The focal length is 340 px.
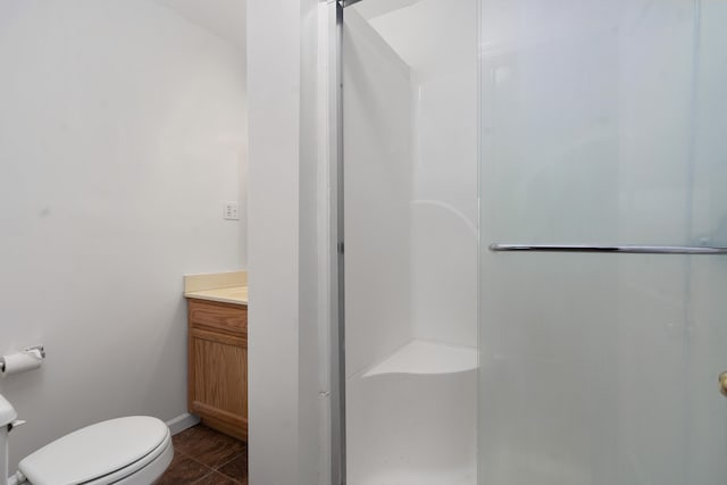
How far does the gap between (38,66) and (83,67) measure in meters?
0.17

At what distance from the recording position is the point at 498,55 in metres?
1.05

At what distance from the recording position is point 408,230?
1979mm

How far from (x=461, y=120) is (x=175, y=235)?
172cm

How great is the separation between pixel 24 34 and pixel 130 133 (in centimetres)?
48

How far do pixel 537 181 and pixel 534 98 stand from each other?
251 mm

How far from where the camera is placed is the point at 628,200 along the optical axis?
0.91 meters

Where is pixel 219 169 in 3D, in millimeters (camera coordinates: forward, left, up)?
(2109, 904, 457)

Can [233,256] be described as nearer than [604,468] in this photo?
No

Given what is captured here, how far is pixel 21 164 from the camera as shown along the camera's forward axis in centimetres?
135

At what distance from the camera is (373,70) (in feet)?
5.09

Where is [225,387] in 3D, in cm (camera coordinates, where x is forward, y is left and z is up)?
(174, 71, -75)

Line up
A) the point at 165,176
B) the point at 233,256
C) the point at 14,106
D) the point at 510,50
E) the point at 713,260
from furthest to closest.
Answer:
the point at 233,256
the point at 165,176
the point at 14,106
the point at 510,50
the point at 713,260

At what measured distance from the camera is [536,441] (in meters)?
1.01

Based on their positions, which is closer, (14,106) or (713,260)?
(713,260)

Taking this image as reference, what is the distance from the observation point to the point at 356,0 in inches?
44.7

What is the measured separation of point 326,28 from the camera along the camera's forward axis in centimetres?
112

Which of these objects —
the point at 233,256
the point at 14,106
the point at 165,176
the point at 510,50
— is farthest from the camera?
the point at 233,256

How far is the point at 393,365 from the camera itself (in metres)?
1.61

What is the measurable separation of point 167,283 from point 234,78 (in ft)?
4.49

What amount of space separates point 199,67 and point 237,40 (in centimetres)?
35

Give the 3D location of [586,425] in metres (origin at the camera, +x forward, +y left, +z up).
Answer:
(0.96, -0.64, -0.52)
